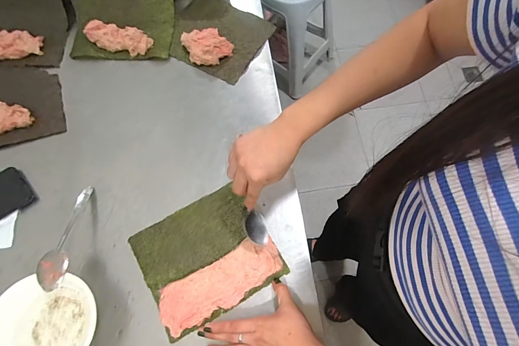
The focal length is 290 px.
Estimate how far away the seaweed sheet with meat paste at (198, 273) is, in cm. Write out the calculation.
Edge pixels: (155, 303), (271, 239)
Physical span parallel to the image plane ≈ 21.1 cm
Span in the image = √((271 − 155)² + (303 − 239)²) = 132 px
Depth = focal length × physical span ÷ span in the image = 290 × 21.1 ÷ 132 = 46.4 cm
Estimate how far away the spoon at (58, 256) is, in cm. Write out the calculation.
Edge pixels: (94, 190), (38, 284)
Physical span parallel to the image plane ≈ 17.1 cm
Span in the image = √((94 − 38)² + (284 − 190)²) = 109 px
Depth = focal length × physical span ÷ span in the image = 290 × 17.1 ÷ 109 = 45.5 cm
